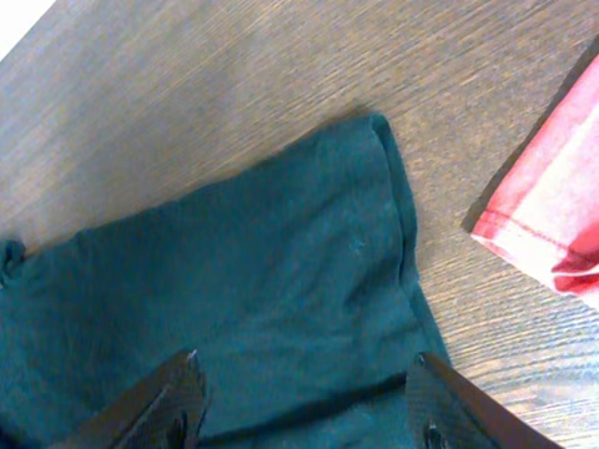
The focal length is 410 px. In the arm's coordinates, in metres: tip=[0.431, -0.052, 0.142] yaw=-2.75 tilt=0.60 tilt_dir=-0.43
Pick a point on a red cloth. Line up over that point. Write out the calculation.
Red cloth: at (594, 217)
Going straight down, the gripper lands at: (414, 286)
Offset right in the image ≈ 0.083 m
Offset up in the image ≈ 0.039 m
Image right, in the arm's axes = (cos(yaw), sin(yaw)) = (cos(-2.75), sin(-2.75)) = (-0.924, -0.382)
Image up, in the arm's axes = (-sin(yaw), cos(yaw)) = (0.382, -0.924)
Move = offset right × image right + offset up × image up = 0.083 × (-0.924, -0.382) + 0.039 × (0.382, -0.924) = (-0.062, -0.068) m
Goal = tip + move = (0.431, -0.052) + (-0.062, -0.068) = (0.369, -0.120) m
Distance to move = √((-0.062)² + (-0.068)²) = 0.092 m
Already lined up (within 0.02 m)? 0.092 ≥ 0.02, so no
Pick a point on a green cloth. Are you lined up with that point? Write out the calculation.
Green cloth: at (258, 273)
Going straight down, the gripper lands at: (414, 286)
Offset right in the image ≈ -0.103 m
Offset up in the image ≈ 0.000 m
Image right, in the arm's axes = (cos(yaw), sin(yaw)) = (cos(-2.75), sin(-2.75)) = (-0.924, -0.382)
Image up, in the arm's axes = (-sin(yaw), cos(yaw)) = (0.382, -0.924)
Move = offset right × image right + offset up × image up = -0.103 × (-0.924, -0.382) + 0.000 × (0.382, -0.924) = (0.095, 0.039) m
Goal = tip + move = (0.431, -0.052) + (0.095, 0.039) = (0.526, -0.013) m
Distance to move = √(0.095² + 0.039²) = 0.103 m
Lined up (within 0.02 m)? 0.103 ≥ 0.02, so no
